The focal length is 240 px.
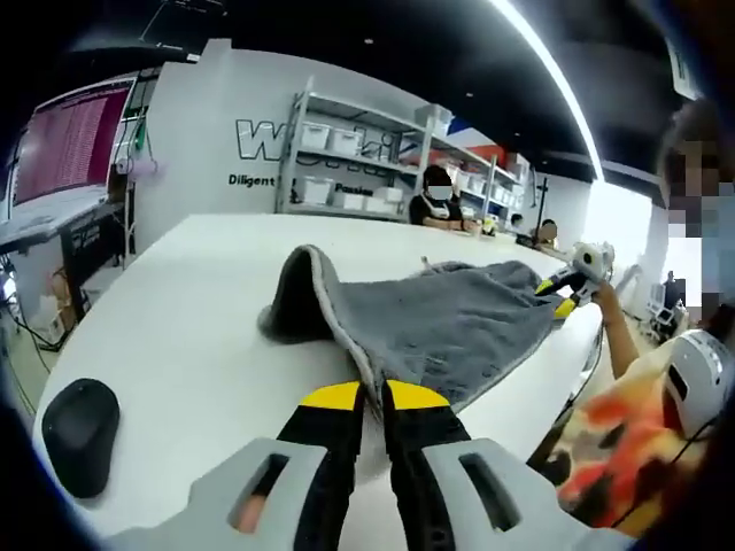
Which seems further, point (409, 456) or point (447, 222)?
point (447, 222)

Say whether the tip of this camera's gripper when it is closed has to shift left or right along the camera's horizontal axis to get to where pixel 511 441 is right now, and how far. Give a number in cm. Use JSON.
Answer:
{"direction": "right", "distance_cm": 11.1}

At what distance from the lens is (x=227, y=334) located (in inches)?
8.19

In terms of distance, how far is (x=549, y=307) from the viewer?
0.35m

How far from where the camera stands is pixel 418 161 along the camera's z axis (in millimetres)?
3196

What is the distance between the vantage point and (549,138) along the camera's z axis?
308.1cm

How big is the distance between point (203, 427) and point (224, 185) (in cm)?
275.5

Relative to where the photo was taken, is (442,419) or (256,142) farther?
(256,142)

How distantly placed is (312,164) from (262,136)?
71.2 centimetres

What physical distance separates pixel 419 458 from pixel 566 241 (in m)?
6.40

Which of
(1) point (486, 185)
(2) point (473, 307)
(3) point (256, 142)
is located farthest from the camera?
(1) point (486, 185)

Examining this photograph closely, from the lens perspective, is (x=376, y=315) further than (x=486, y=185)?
No

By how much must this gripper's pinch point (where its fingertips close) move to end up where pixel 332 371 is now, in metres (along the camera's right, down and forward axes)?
(-0.031, 0.031, 0.070)

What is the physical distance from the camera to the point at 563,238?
446.4 cm

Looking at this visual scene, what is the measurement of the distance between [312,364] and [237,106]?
2897mm

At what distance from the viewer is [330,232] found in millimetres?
805

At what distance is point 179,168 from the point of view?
176.0cm

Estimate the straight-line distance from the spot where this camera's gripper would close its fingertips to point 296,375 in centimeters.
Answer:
8.7

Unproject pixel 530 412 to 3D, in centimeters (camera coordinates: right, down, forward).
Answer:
(14.3, 12.4, 16.0)

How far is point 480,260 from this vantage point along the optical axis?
31.21 inches

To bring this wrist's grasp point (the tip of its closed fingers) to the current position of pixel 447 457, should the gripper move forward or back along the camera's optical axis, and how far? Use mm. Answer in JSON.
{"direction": "back", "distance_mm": 67}

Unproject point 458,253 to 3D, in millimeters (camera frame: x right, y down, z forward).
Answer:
(310, -80, 827)

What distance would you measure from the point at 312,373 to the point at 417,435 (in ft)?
0.45

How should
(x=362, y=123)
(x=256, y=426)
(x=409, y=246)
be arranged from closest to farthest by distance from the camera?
(x=256, y=426) < (x=409, y=246) < (x=362, y=123)

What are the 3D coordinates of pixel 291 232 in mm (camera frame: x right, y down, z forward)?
(-246, -132, 711)

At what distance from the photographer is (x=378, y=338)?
0.786 ft

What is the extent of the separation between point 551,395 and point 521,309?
0.20 m
